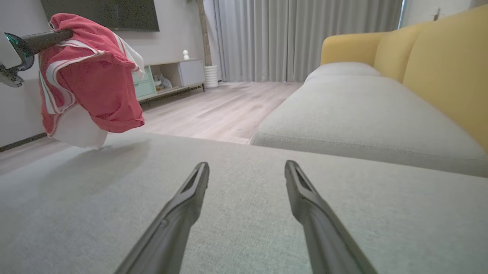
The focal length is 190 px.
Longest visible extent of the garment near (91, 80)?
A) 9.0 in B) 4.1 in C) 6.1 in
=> A
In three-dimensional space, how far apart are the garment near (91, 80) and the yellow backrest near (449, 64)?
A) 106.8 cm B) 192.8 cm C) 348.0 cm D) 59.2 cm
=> A
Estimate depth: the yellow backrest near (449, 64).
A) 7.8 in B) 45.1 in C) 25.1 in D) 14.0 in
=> C
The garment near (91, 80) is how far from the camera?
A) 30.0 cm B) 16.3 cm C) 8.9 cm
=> A
